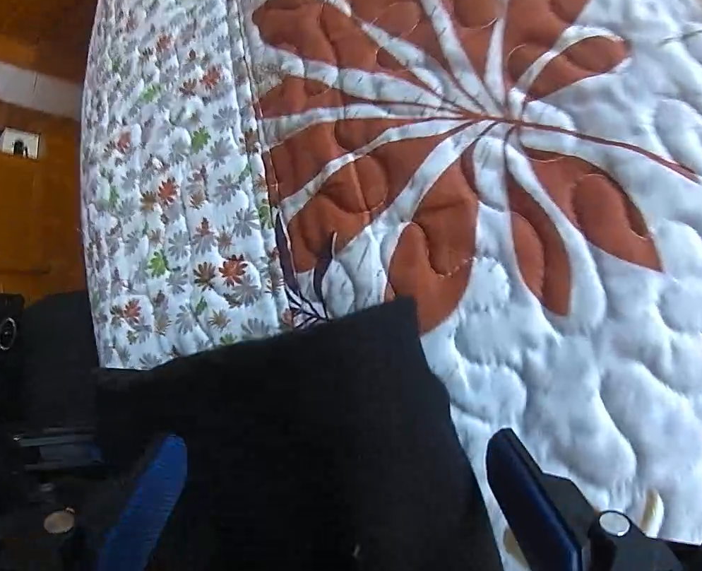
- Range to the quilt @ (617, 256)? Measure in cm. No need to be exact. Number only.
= 11
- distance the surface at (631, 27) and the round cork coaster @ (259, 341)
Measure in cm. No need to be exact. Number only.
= Not visible
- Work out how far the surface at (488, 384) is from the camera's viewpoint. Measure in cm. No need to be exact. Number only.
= 13
